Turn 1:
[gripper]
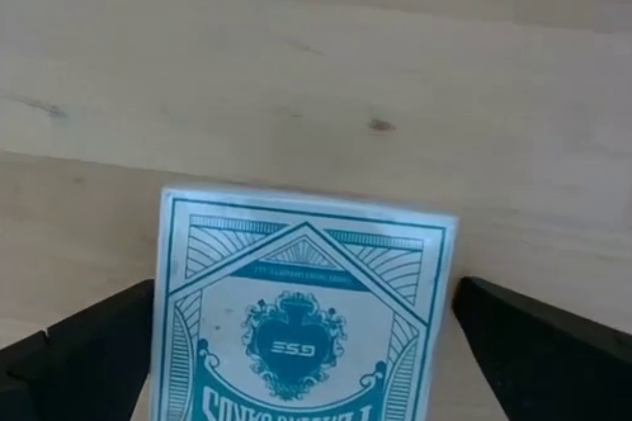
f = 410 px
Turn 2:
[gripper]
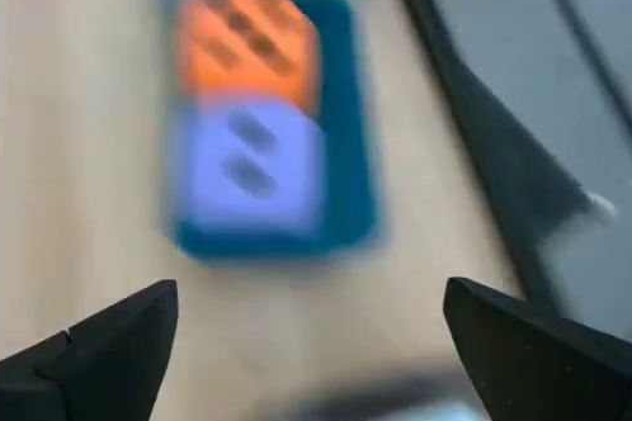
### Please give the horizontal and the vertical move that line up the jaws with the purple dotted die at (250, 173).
That's 2 centimeters left and 0 centimeters up.

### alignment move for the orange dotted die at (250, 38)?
Jog 2 centimeters left and 8 centimeters up.

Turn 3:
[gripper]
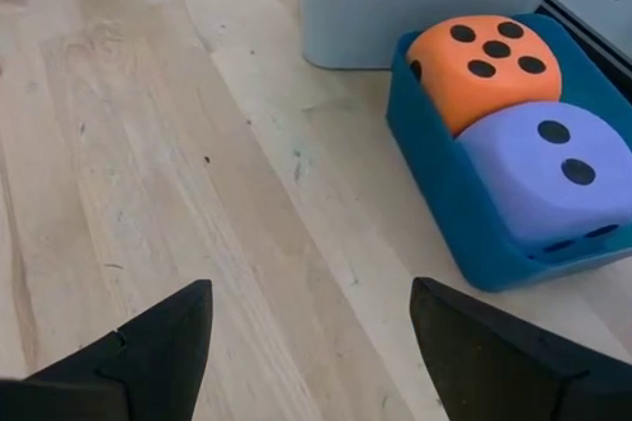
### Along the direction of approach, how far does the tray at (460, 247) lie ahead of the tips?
15 centimeters in the pointing direction.

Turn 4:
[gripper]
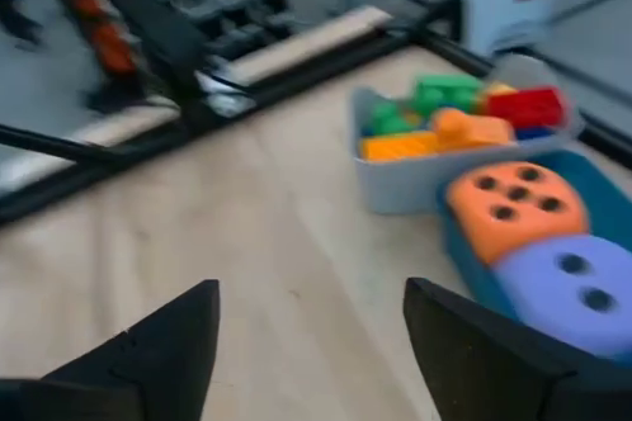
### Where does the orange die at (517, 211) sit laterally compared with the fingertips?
Probably 17 centimeters right.

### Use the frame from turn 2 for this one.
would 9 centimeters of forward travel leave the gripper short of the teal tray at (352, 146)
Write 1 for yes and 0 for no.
1

